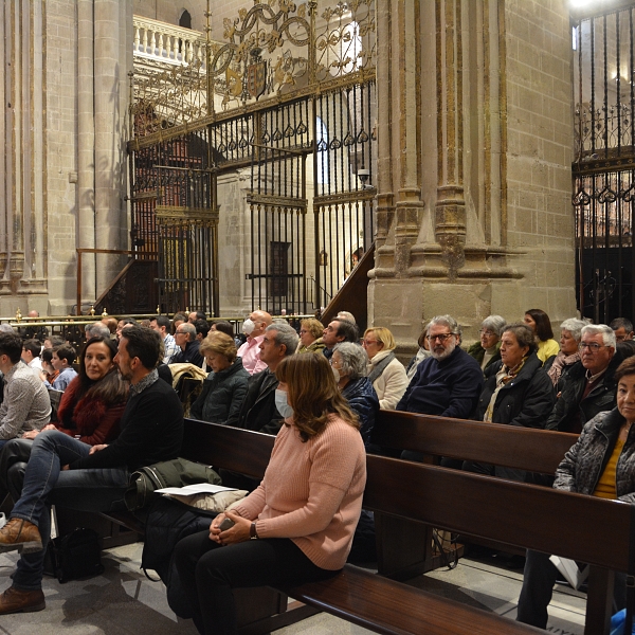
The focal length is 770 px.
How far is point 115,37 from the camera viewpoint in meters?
14.8

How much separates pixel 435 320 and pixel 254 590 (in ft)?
7.82

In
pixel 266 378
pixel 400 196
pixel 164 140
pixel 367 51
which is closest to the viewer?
pixel 266 378

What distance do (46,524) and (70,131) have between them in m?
12.3

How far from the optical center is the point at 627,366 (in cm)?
311

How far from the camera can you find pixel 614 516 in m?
2.52

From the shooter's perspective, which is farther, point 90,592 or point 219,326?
point 219,326

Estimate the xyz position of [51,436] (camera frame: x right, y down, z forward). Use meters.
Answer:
(-1.39, 0.62, 4.04)

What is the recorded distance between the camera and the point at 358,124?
746 inches

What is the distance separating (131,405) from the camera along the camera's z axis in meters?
3.97

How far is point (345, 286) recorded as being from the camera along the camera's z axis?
30.9 feet

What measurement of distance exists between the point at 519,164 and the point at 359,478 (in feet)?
19.1

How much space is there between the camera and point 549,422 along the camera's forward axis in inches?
175

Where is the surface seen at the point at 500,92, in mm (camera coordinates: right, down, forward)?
(1861, -2293, 7867)

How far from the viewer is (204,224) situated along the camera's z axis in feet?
41.7

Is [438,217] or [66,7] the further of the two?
[66,7]

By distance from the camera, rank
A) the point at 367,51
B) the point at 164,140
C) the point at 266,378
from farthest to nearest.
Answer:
the point at 164,140 > the point at 367,51 > the point at 266,378

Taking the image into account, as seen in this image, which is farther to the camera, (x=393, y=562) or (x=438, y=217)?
(x=438, y=217)

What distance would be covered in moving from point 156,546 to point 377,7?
621cm

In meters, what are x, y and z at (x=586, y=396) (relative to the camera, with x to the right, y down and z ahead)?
(1.47, 0.43, 4.21)

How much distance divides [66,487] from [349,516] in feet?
5.63

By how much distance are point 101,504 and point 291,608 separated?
3.78 feet

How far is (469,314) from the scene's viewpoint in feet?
24.7
